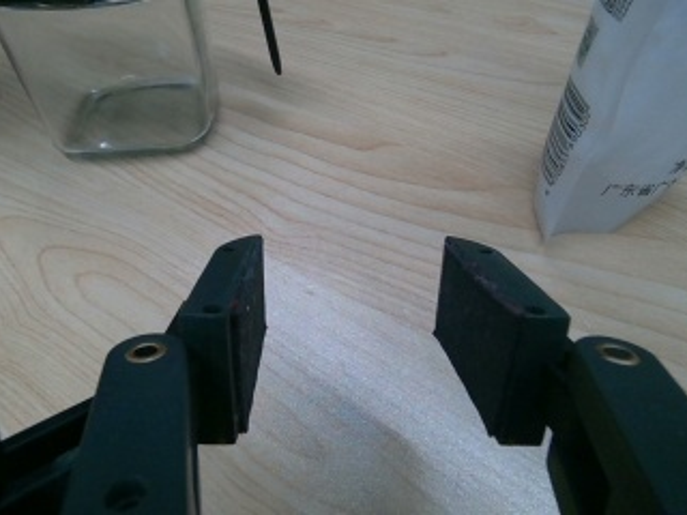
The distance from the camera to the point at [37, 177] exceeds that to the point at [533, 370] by 116 millimetres.
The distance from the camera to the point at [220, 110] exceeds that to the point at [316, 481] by 111 millimetres.
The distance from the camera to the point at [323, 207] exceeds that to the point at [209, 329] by 113 millimetres.
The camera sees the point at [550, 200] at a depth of 171 millimetres.
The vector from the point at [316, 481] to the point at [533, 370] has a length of 67 millimetres.
